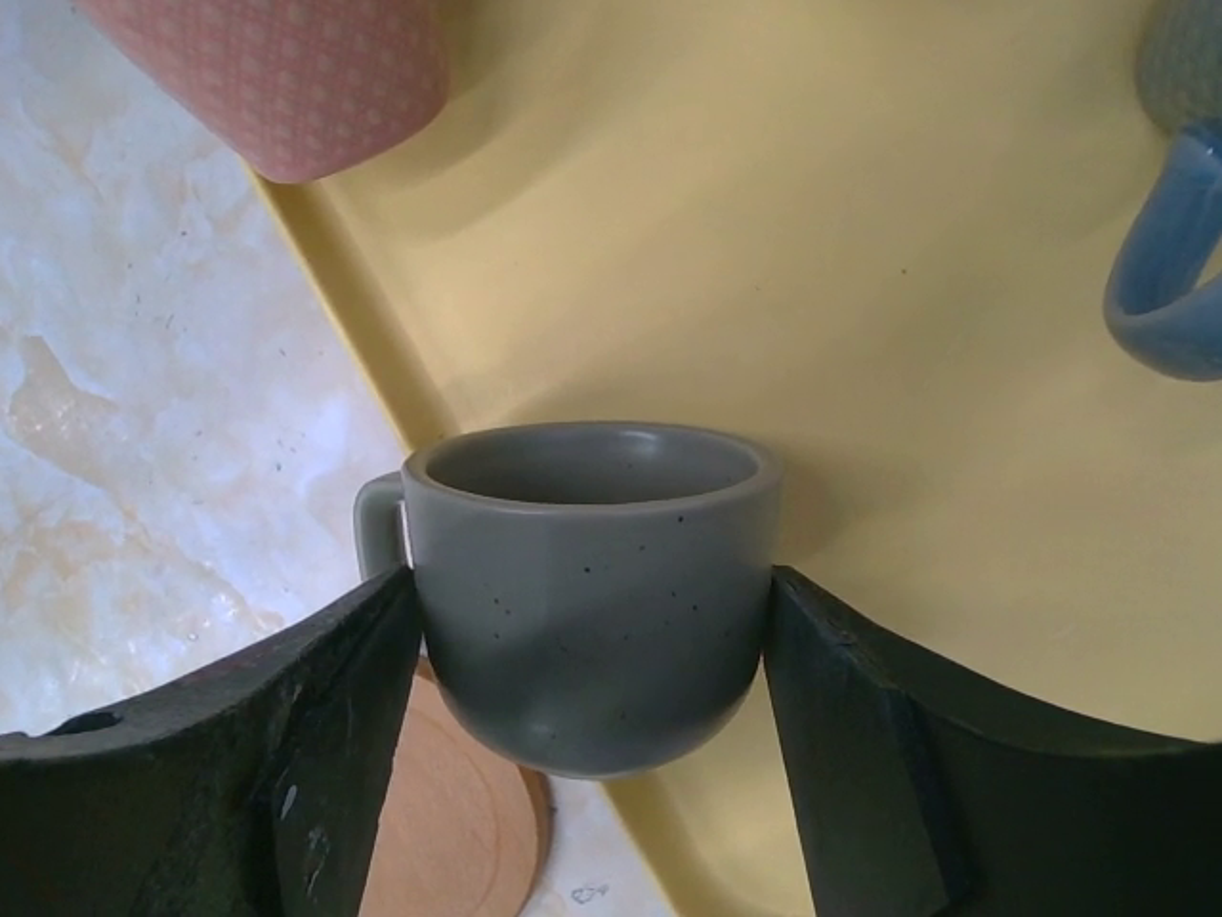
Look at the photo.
quick one: in the image, would the pink cup seen at <312, 86> go down or up to get to the blue handle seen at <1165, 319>?
=> Down
Which way must the pink cup seen at <312, 86> move to reach the grey-green cup seen at <592, 558>, left or right?
=> Right
If the pink cup seen at <312, 86> stays put, which way does the yellow tray seen at <816, 228> go to reach it, right or left?
=> Left
